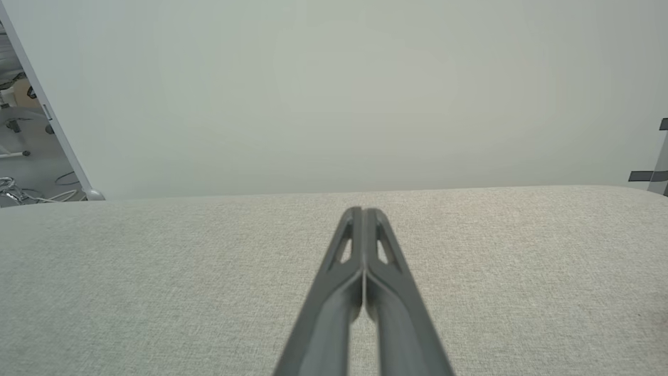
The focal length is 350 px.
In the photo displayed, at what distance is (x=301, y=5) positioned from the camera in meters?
0.552

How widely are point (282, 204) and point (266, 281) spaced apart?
153 mm

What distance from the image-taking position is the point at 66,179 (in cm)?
167.8

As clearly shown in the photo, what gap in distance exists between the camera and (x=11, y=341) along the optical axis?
29.2cm

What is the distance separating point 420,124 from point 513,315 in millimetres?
408

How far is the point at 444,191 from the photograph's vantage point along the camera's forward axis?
0.457 metres

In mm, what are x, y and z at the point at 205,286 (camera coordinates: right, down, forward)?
(-116, 89, 321)

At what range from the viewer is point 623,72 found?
49.5 centimetres

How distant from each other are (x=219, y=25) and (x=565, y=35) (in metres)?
0.551

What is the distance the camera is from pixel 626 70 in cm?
49.2

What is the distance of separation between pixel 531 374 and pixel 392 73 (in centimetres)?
47.5

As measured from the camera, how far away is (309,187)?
727 millimetres

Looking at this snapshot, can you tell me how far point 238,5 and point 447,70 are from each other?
14.05 inches

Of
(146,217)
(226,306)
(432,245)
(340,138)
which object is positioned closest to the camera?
(226,306)

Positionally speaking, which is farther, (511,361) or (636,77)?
(636,77)

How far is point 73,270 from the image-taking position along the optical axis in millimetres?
367

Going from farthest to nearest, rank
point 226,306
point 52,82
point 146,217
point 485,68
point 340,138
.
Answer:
1. point 52,82
2. point 340,138
3. point 485,68
4. point 146,217
5. point 226,306

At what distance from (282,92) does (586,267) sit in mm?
524

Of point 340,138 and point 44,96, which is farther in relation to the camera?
point 44,96

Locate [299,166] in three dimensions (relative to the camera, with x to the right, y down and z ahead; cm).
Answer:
(-7.0, -4.2, 70.9)

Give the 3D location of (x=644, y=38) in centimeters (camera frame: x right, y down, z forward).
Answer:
(45.0, -21.7, 46.7)

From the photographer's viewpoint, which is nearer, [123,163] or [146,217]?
[146,217]

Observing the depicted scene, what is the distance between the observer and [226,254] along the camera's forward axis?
14.15 inches
